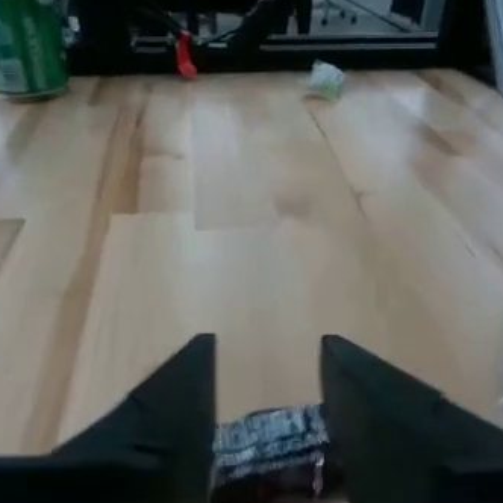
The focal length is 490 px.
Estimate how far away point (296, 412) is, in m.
0.146
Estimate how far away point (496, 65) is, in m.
0.438
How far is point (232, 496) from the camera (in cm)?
13.1
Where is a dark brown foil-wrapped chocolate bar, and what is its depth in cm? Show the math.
Pixel: (276, 462)
Edges: (262, 411), (277, 502)
Size in the image = sqrt((277 - 262)^2 + (502 - 411)^2) = 92 px
True size: about 2.5 cm
Depth = focal length * true size / size in the image = 490 * 2.5 / 92 = 13.3 cm
